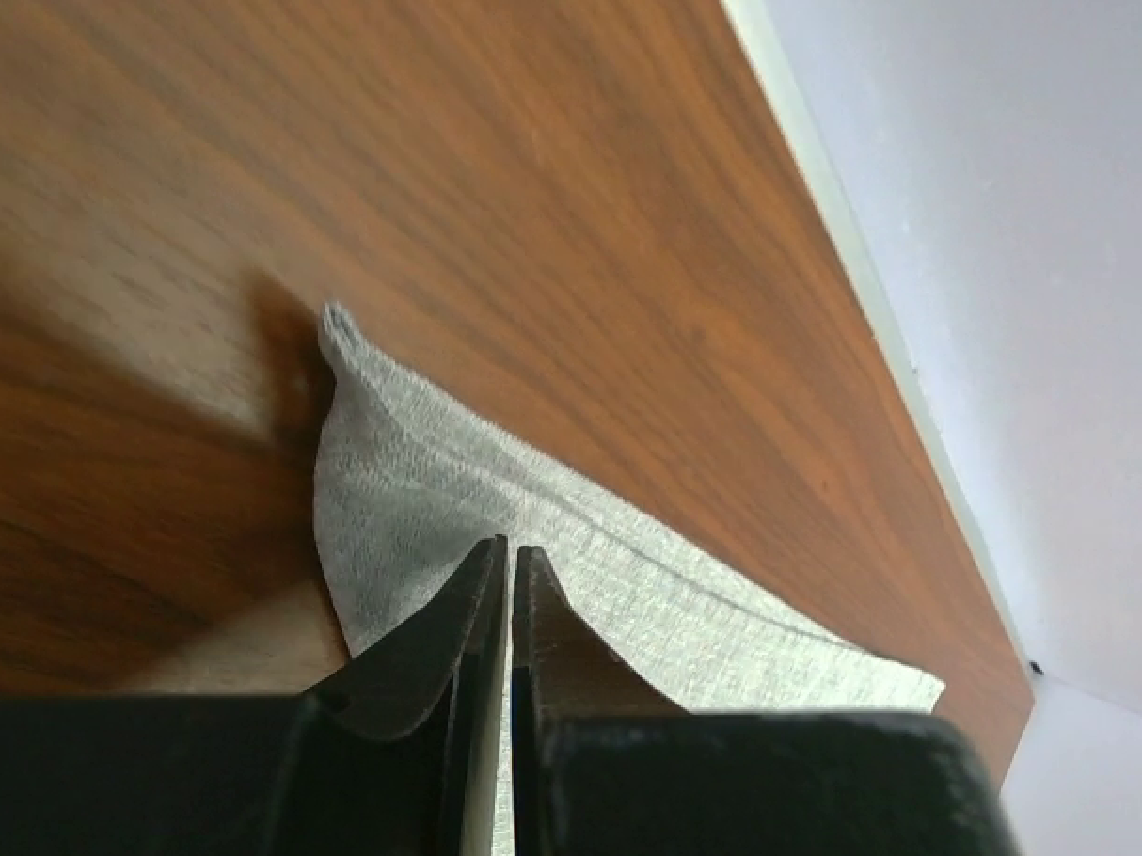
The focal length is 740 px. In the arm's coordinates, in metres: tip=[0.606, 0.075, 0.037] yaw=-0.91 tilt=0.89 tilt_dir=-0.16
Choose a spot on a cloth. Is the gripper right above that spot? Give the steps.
Cloth: at (416, 476)
Where the gripper would land: (455, 528)
Error right in the image ≈ -0.015 m
Error up in the image ≈ 0.018 m
Image right, in the arm's axes = (cos(yaw), sin(yaw)) = (cos(-0.91), sin(-0.91)) = (0.614, -0.790)
Image up, in the arm's axes = (-sin(yaw), cos(yaw)) = (0.790, 0.614)
Move = error right × image right + error up × image up = -0.015 × (0.614, -0.790) + 0.018 × (0.790, 0.614) = (0.005, 0.023) m
Goal = tip + move = (0.606, 0.075) + (0.005, 0.023) = (0.611, 0.098) m
Distance to move = √(0.005² + 0.023²) = 0.024 m
Lined up (within 0.02 m)? 0.024 ≥ 0.02, so no
